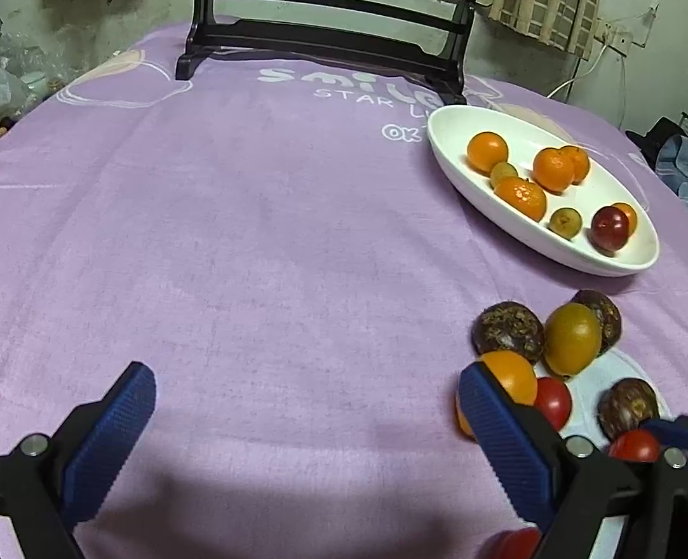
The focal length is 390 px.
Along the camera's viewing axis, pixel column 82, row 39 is 81.3 cm out.
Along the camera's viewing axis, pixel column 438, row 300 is 21.3 cm out.
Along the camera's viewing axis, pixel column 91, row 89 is 29.5 cm out.
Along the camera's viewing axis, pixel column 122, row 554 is 9.4 cm out.
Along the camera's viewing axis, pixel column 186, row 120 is 28.9 cm out.
